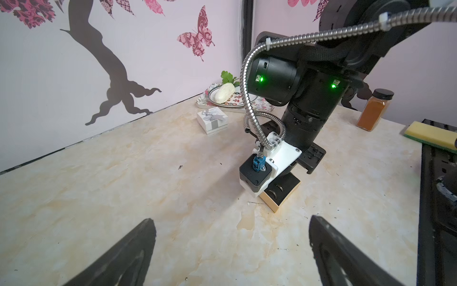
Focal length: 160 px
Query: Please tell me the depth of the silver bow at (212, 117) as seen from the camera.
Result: Approximately 18.8 inches.
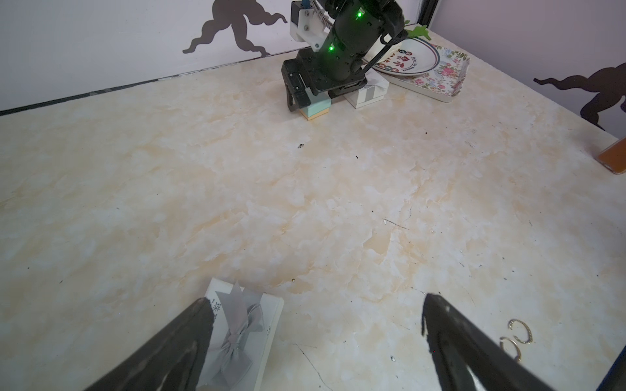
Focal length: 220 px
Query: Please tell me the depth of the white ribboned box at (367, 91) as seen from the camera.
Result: Approximately 16.6 inches.
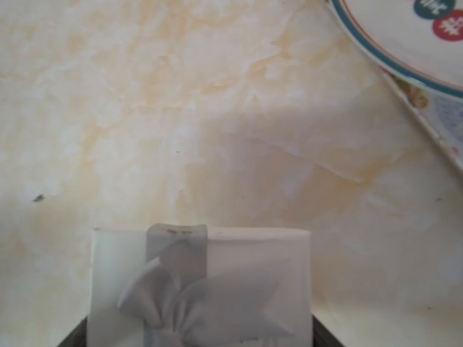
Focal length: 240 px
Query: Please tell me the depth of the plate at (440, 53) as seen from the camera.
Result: Approximately 5.1 inches.
